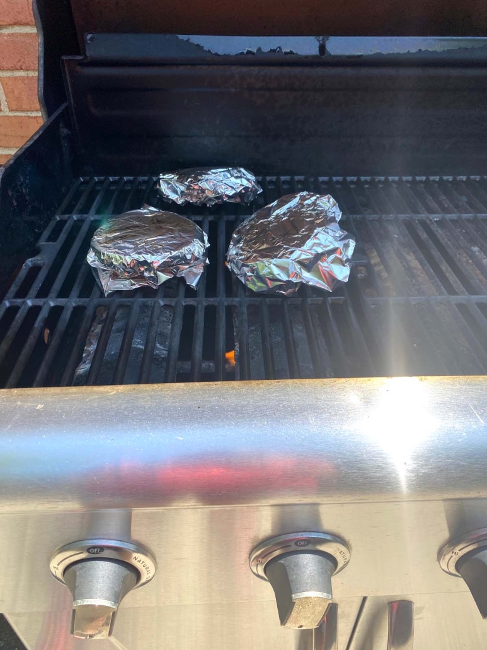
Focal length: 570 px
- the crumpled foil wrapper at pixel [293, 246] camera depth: 66.0 centimeters.
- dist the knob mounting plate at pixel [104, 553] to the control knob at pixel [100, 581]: 1.9 centimeters.
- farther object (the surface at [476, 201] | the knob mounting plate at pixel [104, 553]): The surface at [476, 201].
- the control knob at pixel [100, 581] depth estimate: 38.7 centimeters.
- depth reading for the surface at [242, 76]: 75.7 centimeters.
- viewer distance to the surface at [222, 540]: 39.4 centimeters.
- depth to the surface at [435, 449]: 36.1 centimeters.
